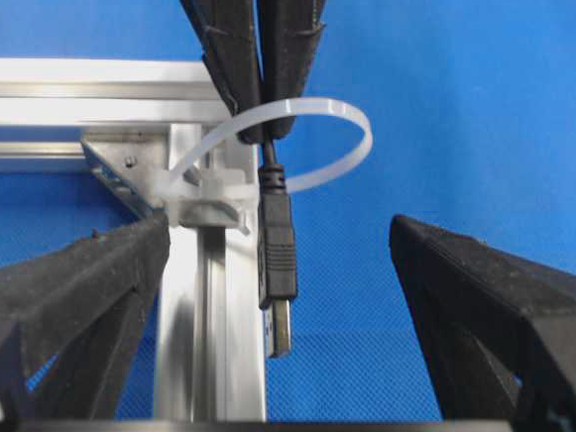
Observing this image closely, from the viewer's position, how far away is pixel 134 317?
133 mm

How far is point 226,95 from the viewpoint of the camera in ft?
0.544

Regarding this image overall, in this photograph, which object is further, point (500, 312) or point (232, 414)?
point (232, 414)

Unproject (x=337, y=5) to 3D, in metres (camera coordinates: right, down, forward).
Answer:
(0.023, -0.096, 0.287)

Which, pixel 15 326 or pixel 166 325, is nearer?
pixel 15 326

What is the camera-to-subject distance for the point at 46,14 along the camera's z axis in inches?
10.53

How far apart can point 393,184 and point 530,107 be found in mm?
77

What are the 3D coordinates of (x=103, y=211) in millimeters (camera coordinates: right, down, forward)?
(-65, -2, 222)

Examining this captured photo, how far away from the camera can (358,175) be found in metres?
0.241

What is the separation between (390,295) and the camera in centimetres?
21.6

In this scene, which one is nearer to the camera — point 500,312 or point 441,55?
point 500,312

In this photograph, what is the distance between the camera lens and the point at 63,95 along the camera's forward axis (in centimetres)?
21.3

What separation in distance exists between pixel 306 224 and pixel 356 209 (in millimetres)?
20

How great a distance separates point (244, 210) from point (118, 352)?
0.245 ft

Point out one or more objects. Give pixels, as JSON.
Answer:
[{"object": "wire", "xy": [278, 262]}]

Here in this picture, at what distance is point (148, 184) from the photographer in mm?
201

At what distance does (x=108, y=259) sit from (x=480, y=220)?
161mm

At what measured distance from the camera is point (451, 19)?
0.291m
